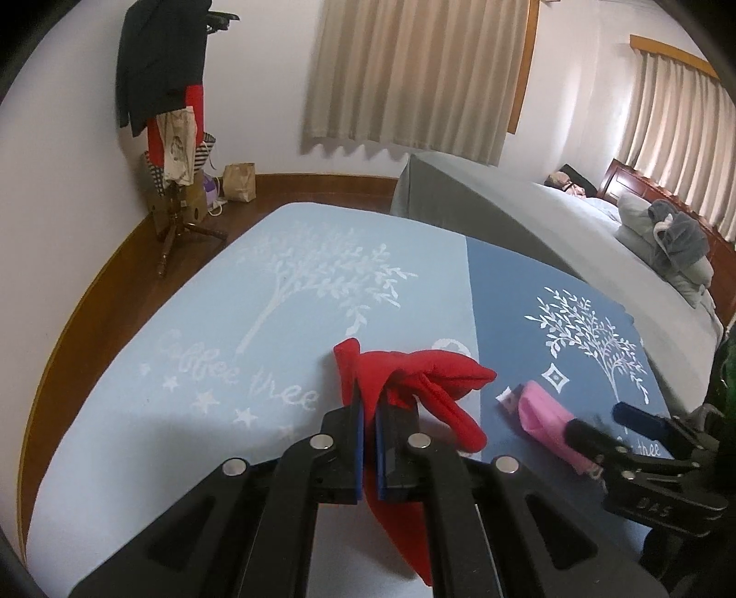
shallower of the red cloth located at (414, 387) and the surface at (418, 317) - The red cloth located at (414, 387)
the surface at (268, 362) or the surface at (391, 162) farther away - The surface at (391, 162)
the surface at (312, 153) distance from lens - 67 in
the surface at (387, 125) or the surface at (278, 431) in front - The surface at (278, 431)
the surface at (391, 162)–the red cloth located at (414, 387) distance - 82 in
